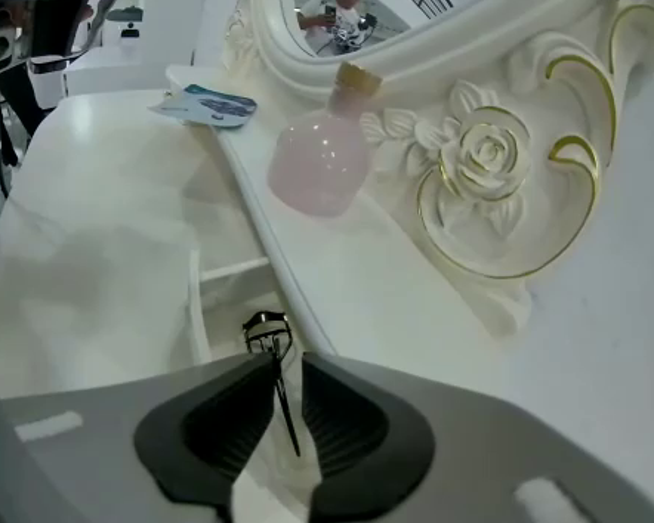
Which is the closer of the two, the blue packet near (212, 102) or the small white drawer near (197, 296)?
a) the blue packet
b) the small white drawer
b)
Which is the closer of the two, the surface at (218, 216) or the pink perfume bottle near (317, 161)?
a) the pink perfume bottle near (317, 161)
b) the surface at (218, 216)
a)
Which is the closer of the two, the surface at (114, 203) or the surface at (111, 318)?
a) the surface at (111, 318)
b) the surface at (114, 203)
a)
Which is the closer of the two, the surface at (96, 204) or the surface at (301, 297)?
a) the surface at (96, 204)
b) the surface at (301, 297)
b)
